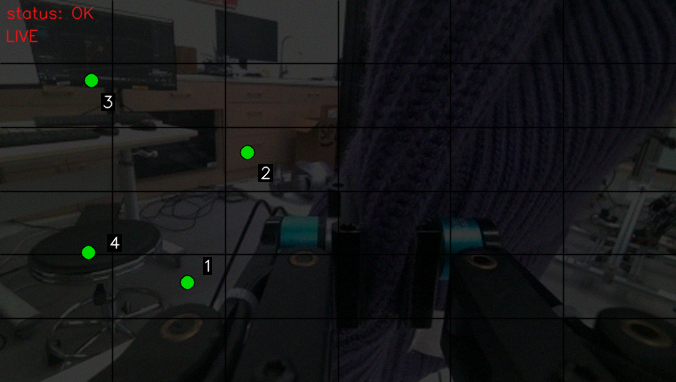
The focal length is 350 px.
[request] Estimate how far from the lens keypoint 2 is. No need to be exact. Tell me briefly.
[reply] Measured from the camera, keypoint 2 is 3.0 m away.
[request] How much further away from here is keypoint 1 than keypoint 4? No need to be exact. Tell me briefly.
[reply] Compared with keypoint 4, keypoint 1 is farther from the lens by 0.6 m.
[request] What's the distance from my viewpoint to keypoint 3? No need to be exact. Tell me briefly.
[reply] The estimated depth of keypoint 3 from the camera is 1.5 m.
